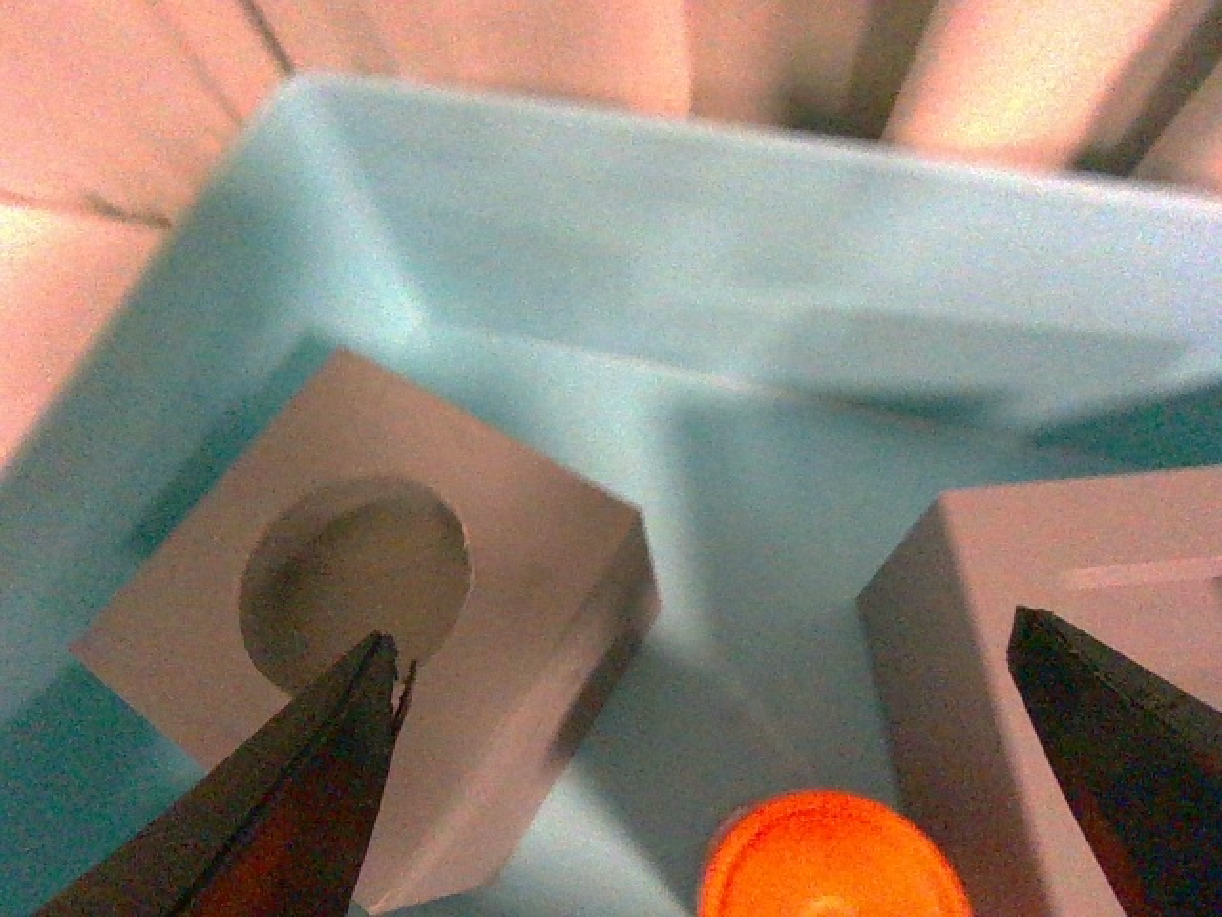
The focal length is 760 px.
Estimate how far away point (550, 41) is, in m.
0.215
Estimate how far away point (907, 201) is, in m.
0.188
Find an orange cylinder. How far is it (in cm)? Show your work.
Location: (833, 864)
Opposite edges: (711, 853), (942, 853)
Span in pixels = 942 - 711 = 231 px
Physical span ~ 4.3 cm
Distance from the camera = focal length * physical span / span in pixels = 760 * 4.3 / 231 = 14.1 cm
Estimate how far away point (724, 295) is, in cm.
23.6
